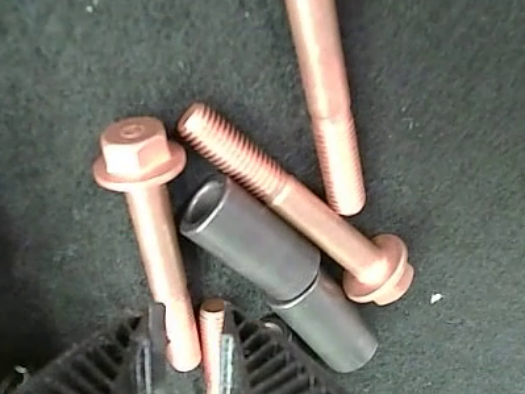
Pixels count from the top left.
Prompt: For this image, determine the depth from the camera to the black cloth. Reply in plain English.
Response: The distance between the camera and the black cloth comes out to 0.17 m.

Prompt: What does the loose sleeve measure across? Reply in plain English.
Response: The loose sleeve is roughly 0.02 m across.

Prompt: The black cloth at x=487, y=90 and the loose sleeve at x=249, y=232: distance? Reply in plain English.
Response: A straight line from the black cloth to the loose sleeve would be 0.08 m long.

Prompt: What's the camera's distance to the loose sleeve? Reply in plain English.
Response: The loose sleeve is at a depth of 0.16 m.

